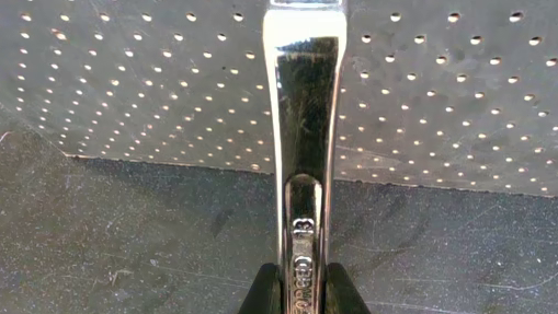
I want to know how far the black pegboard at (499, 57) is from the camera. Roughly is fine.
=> 0.17 m
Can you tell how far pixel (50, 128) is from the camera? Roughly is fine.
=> 0.33 m
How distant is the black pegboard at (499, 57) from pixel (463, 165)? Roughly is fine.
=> 0.11 m
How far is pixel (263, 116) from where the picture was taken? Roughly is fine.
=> 0.25 m
